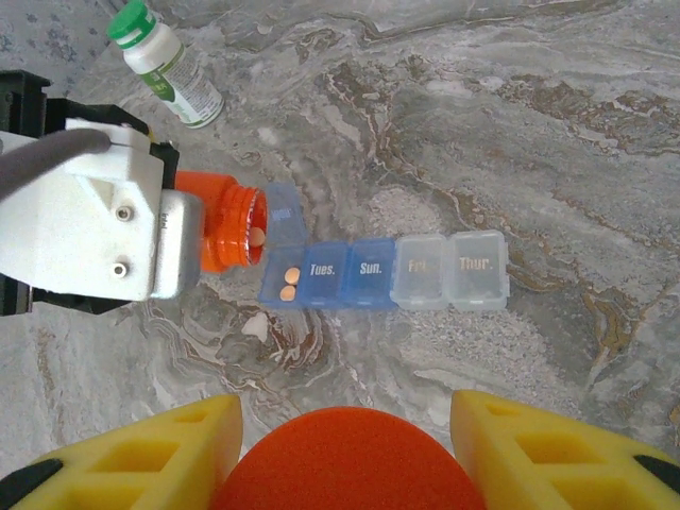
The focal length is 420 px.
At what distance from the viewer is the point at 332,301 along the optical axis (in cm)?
23.2

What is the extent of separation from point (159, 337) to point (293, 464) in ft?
0.868

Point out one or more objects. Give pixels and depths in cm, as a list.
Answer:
- pill box (425, 270): 23.4 cm
- green cap (132, 24): 33.4 cm
- orange bottle (225, 227): 21.6 cm
- round orange cap (345, 457): 7.1 cm

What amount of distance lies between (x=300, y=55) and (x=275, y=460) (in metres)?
0.412

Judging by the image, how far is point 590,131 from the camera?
243 millimetres

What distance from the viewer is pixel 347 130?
1.076ft

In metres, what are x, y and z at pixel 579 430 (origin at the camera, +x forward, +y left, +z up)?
(0.070, -0.041, -0.030)

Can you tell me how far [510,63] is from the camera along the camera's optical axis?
294mm

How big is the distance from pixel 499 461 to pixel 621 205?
0.202 meters

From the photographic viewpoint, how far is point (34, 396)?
32.4 centimetres

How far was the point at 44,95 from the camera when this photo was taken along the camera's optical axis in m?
0.165

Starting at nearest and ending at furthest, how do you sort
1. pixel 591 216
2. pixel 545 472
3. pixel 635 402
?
pixel 545 472 < pixel 635 402 < pixel 591 216

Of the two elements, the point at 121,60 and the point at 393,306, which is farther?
the point at 121,60

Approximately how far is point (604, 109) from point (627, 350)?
0.147 meters

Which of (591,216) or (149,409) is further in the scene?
(149,409)

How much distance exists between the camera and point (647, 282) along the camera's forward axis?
19.4 cm

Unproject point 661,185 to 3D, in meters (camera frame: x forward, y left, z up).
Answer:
(0.213, -0.166, 0.036)

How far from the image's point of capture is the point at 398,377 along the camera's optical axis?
0.219m
